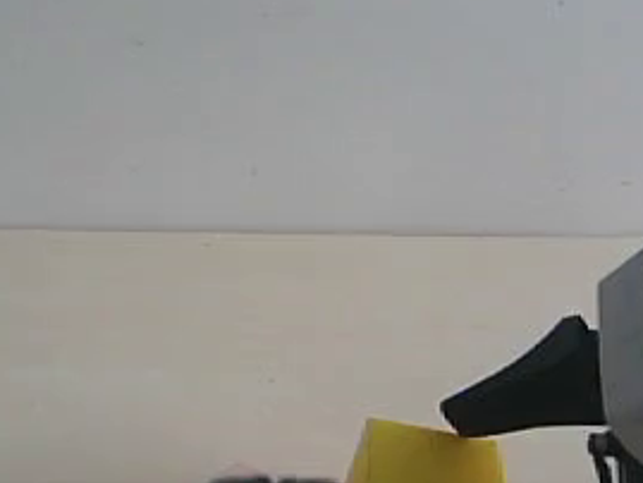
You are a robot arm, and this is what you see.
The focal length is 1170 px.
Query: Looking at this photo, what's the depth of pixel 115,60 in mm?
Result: Approximately 615 mm.
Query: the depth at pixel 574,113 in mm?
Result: It's about 718 mm away.
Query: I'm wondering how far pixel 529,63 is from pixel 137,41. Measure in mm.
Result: Around 228 mm, point to point.
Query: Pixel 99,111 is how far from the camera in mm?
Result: It's roughly 631 mm from the lens.
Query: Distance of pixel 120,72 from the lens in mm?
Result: Depth: 620 mm.
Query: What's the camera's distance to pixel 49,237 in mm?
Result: I'd estimate 662 mm.
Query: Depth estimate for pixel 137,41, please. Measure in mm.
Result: I'd say 612 mm.
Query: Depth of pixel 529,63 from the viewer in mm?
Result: About 687 mm.
